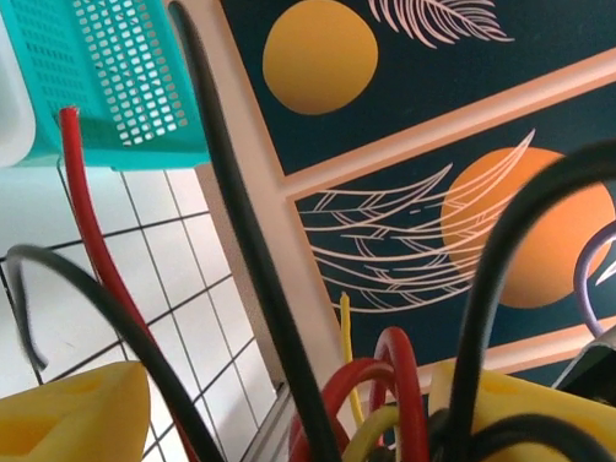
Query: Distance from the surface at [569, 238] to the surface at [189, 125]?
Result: The distance is about 54.1 cm.
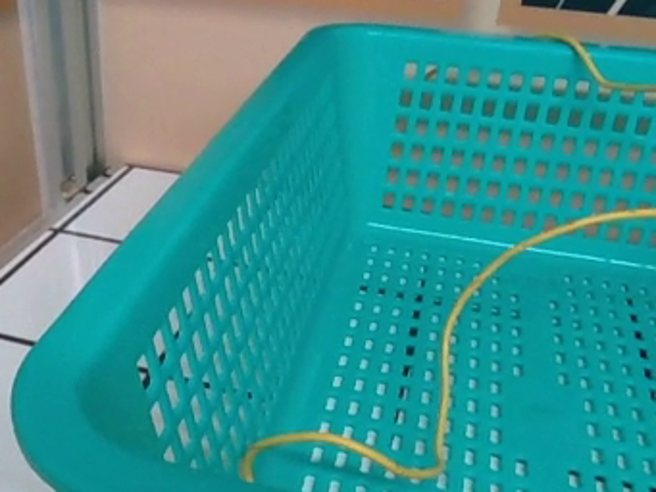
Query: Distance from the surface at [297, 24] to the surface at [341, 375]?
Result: The distance is about 25.7 cm.
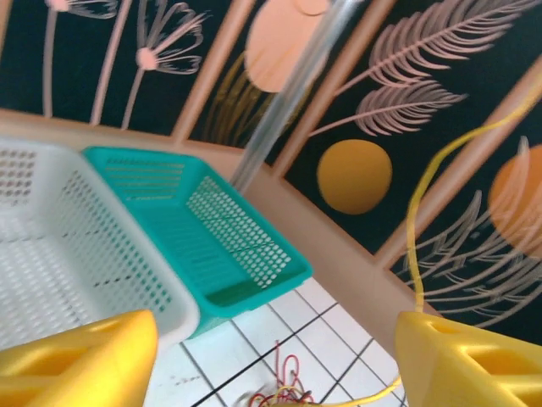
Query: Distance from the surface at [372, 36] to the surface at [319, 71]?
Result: The distance is about 14.1 cm.
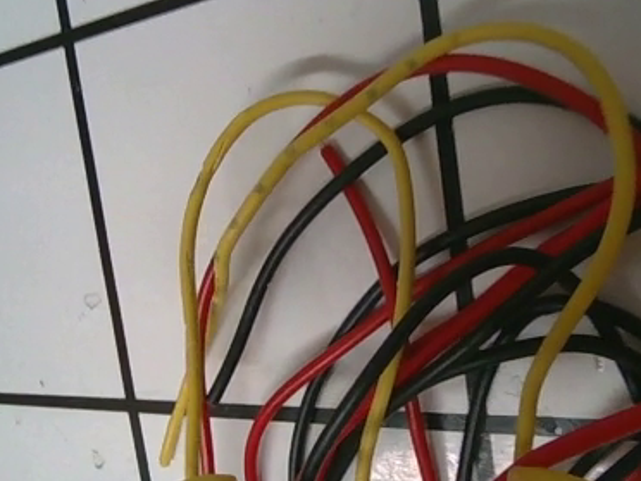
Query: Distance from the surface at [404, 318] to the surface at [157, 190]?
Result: The distance is about 7.6 cm.
